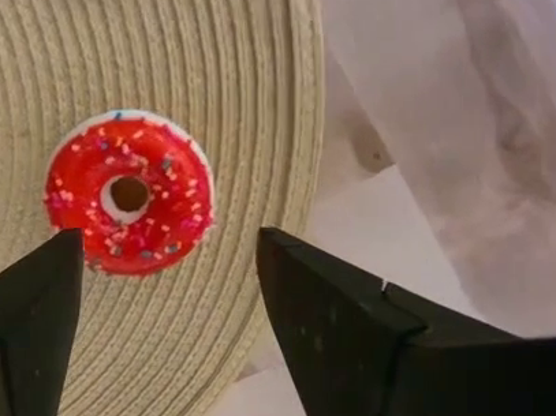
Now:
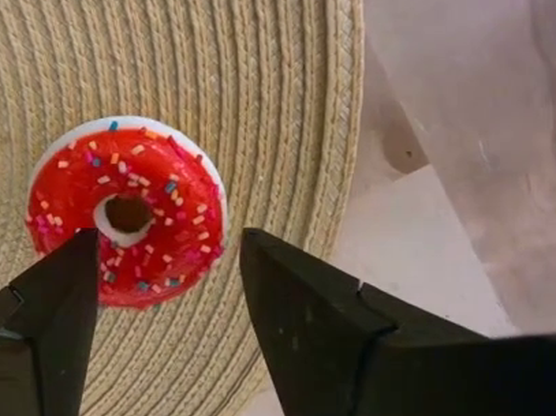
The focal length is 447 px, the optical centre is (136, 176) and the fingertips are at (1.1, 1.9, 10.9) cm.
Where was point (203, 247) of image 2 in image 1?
[195, 216]
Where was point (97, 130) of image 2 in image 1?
[104, 119]
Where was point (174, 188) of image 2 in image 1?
[169, 166]
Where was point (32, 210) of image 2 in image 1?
[48, 189]
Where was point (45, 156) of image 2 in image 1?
[60, 144]
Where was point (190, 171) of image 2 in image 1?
[182, 151]
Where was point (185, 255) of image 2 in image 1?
[180, 224]
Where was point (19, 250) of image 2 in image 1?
[34, 232]
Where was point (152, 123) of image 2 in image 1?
[149, 114]
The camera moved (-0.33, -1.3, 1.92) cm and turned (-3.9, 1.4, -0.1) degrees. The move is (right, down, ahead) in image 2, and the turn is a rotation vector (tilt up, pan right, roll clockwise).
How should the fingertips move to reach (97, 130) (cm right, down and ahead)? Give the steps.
Same point in image 1: (104, 119)
Lens distortion: small
Without the rotation = (104, 119) rotated by (3.9, -1.4, 0.1) degrees = (93, 88)
Parallax in y = 88 - 130 = -42 px
Pixels from centre = 88 - 176 = -88 px
Depth = (focal length * move down - pixels from centre * move ahead) / parallax = (447 * (-1.3) - (-88) * 1.92) / (-42) = (-581.1 - (-168.96)) / (-42) = -412.14 / (-42) = 9.8 cm
Right of the camera = (x - centre x) * depth / focal length = (97 - 136) * 9.8 / 447 = -0.9 cm
Down from the camera = (y - centre y) * depth / focal length = (130 - 176) * 9.8 / 447 = -1.0 cm
Offset = (right, down, depth) - fingertips = (-0.9, -1.0, 9.8) - (1.1, 1.9, 10.9) = (-2.0, -2.9, -1.1) cm
Between the fingers? no
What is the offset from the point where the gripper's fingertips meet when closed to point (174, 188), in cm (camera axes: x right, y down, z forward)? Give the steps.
Same point in image 1: (169, 166)
Lens distortion: small
Without the rotation = (169, 166) rotated by (3.9, -1.4, 0.1) degrees = (158, 136)
Parallax in y = 136 - 188 = -52 px
Pixels from centre = 136 - 176 = -40 px
Depth = (focal length * move down - pixels from centre * move ahead) / parallax = (447 * (-1.3) - (-40) * 1.92) / (-52) = (-581.1 - (-76.8)) / (-52) = -504.3 / (-52) = 9.7 cm
Right of the camera = (x - centre x) * depth / focal length = (174 - 136) * 9.7 / 447 = 0.8 cm
Down from the camera = (y - centre y) * depth / focal length = (188 - 176) * 9.7 / 447 = 0.3 cm
Offset = (right, down, depth) - fingertips = (0.8, 0.3, 9.7) - (1.1, 1.9, 10.9) = (-0.3, -1.6, -1.2) cm
Between the fingers? no
